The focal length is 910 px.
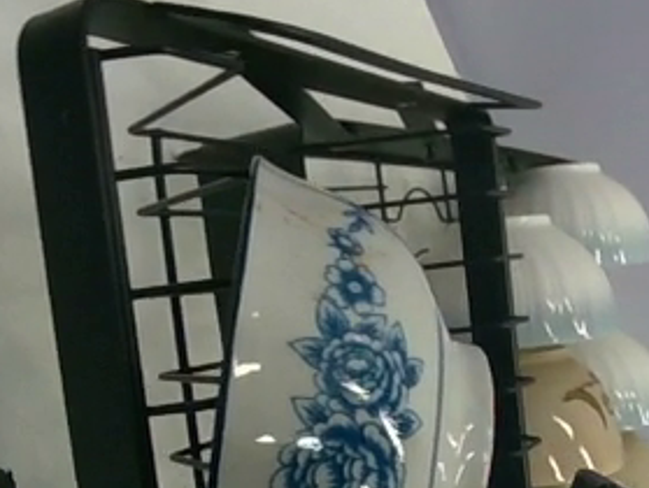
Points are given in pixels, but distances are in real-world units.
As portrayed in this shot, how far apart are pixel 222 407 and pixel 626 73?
0.570 meters

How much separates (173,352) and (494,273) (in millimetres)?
131

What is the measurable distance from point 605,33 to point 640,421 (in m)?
0.264

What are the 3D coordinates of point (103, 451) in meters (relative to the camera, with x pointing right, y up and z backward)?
(-0.043, -0.040, -0.173)

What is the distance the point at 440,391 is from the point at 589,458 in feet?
1.010

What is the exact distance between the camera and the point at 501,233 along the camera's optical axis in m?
0.339

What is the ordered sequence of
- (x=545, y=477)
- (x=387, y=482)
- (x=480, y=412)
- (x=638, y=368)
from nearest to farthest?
(x=387, y=482), (x=480, y=412), (x=545, y=477), (x=638, y=368)

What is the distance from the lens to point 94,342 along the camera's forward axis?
0.172m

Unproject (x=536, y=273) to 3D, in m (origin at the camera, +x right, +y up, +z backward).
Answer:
(0.106, -0.015, -0.455)

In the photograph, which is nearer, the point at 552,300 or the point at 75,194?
the point at 75,194

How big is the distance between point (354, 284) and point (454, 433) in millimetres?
38

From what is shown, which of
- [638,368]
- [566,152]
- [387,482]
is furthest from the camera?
[566,152]

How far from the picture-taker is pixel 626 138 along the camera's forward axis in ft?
2.275

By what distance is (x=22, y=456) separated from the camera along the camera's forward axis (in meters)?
0.295

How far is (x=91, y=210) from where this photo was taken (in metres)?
0.171

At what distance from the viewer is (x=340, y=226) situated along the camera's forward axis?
0.593 feet

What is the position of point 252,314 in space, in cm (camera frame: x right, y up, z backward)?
(-1.2, -1.2, -15.6)

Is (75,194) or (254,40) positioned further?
(254,40)

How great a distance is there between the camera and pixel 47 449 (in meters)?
0.304

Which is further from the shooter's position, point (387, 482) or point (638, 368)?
point (638, 368)

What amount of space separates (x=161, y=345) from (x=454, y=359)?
0.194 metres

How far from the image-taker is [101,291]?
171mm

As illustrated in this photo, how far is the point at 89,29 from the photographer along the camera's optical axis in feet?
0.573
